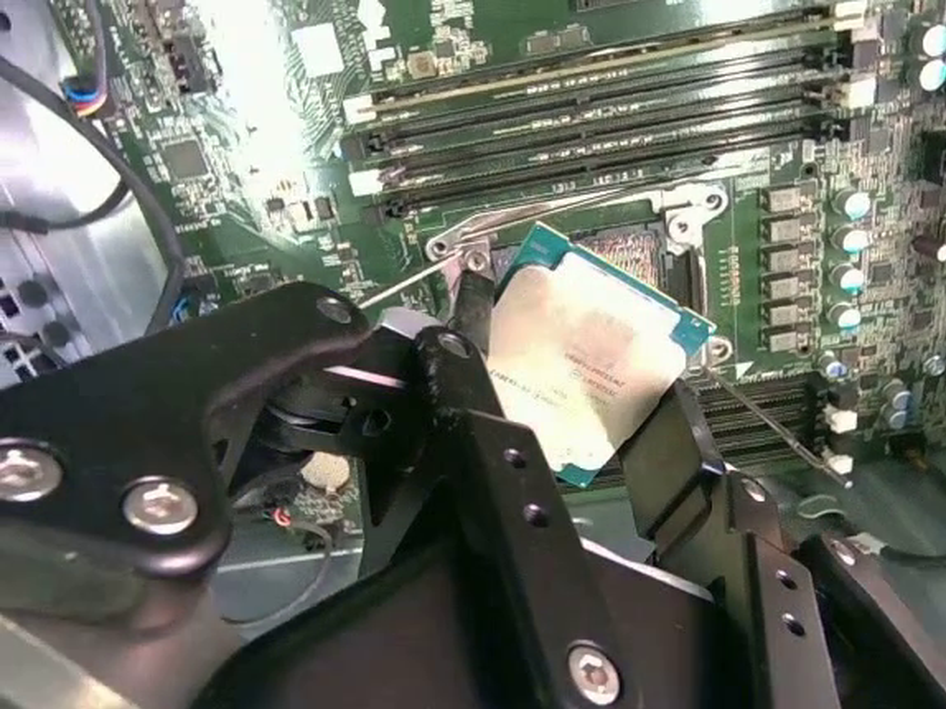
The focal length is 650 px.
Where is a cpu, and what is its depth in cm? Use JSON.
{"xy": [604, 371], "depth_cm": 14.3}
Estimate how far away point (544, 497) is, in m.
0.08
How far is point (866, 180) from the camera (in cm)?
21.9
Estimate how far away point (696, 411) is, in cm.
14.1
